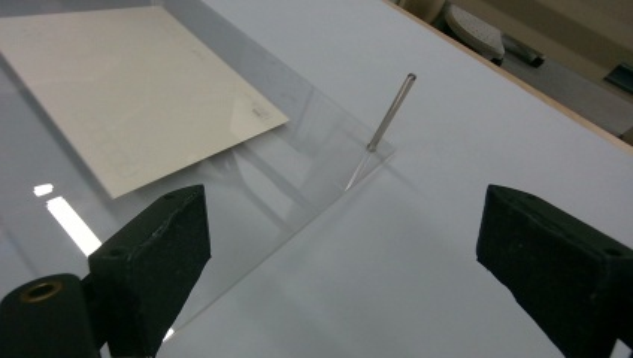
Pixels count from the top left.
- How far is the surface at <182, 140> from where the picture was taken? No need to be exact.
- Around 22 centimetres
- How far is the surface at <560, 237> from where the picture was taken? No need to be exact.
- Around 7 centimetres
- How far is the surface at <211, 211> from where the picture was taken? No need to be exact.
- Around 20 centimetres
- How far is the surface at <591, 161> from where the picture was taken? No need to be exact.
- Around 32 centimetres
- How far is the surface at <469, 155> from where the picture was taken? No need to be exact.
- Around 28 centimetres
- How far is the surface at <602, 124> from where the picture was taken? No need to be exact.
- Around 158 centimetres
